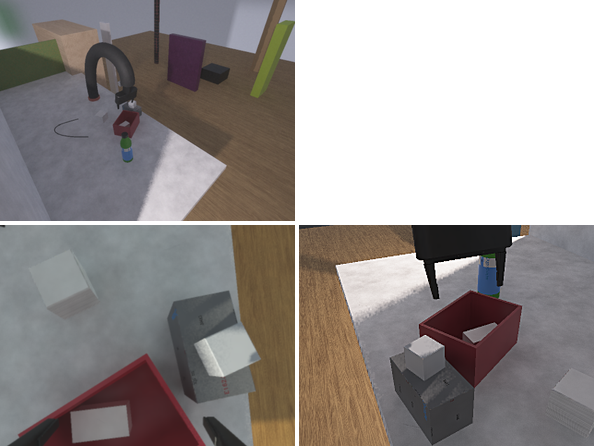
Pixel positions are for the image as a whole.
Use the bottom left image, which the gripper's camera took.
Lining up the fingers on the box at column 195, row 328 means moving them 64mm to the right and 56mm up.
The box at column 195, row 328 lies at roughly 193mm from the camera.
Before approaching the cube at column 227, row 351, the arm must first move 80mm to the right and 38mm up.
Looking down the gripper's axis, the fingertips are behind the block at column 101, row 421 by 90mm.
